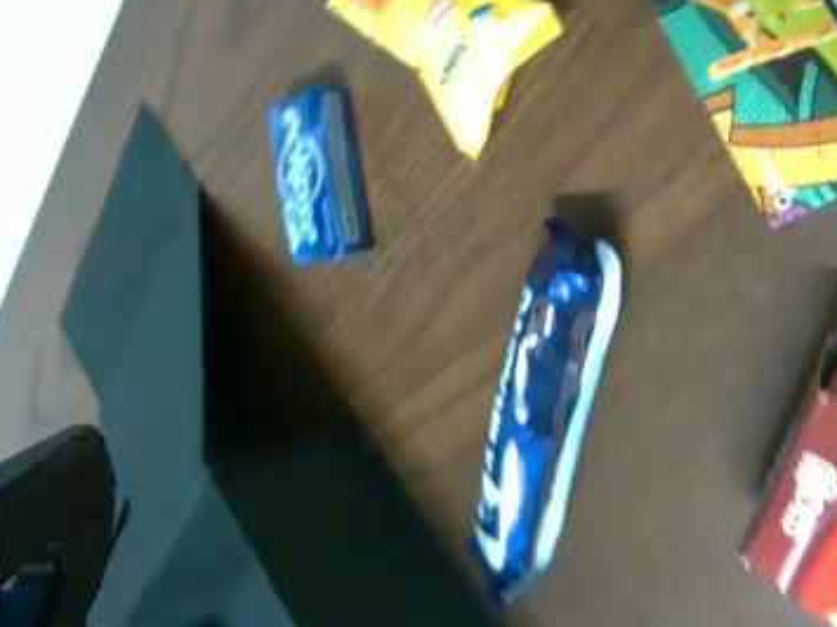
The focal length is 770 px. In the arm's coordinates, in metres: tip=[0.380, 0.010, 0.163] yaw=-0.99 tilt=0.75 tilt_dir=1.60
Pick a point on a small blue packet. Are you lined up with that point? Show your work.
Small blue packet: at (571, 288)
Where the gripper would land if it went straight down: (833, 290)
Offset right in the picture ≈ -0.076 m
Offset up in the picture ≈ -0.004 m
Picture right, in the arm's axes = (cos(yaw), sin(yaw)) = (cos(-0.99), sin(-0.99)) = (0.549, -0.836)
Picture up, in the arm's axes = (-sin(yaw), cos(yaw)) = (0.836, 0.549)
Move = offset right · picture right + offset up · picture up = -0.076 · (0.549, -0.836) + (-0.004) · (0.836, 0.549) = (-0.045, 0.061) m
New position = tip + move = (0.380, 0.010) + (-0.045, 0.061) = (0.335, 0.071) m
Length of the move = √((-0.045)² + 0.061²) = 0.076 m
Lined up (within 0.02 m)? 0.076 ≥ 0.02, so no
